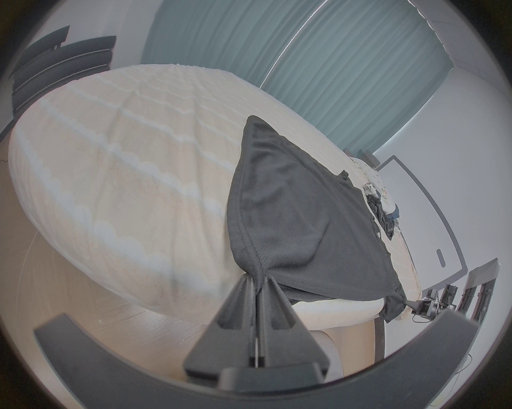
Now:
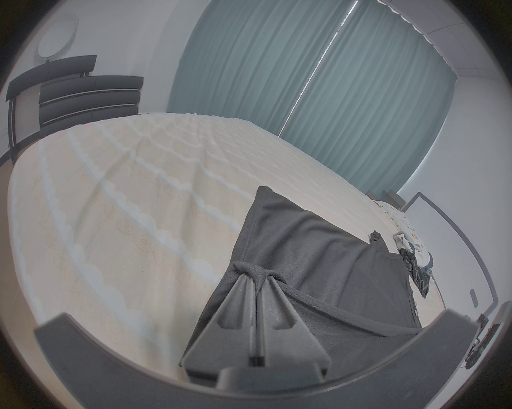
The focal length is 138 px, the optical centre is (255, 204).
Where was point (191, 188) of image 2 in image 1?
[193, 113]
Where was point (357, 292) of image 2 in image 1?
[323, 196]
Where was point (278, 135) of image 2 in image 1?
[259, 88]
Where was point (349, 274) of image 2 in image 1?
[316, 183]
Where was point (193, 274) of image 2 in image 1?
[205, 156]
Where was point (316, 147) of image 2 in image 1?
[296, 102]
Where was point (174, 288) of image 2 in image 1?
[194, 160]
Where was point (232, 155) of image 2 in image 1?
[219, 97]
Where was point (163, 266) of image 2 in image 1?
[184, 150]
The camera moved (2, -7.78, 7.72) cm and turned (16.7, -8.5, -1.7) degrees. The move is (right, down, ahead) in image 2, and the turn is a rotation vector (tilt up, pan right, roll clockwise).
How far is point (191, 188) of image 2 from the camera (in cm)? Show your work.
Same point in image 1: (193, 113)
Lens distortion: too large to triangulate
Depth ≈ 19.0 cm
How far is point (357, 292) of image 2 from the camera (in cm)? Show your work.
Same point in image 1: (323, 196)
Lens distortion: too large to triangulate
Depth ≈ 16.8 cm
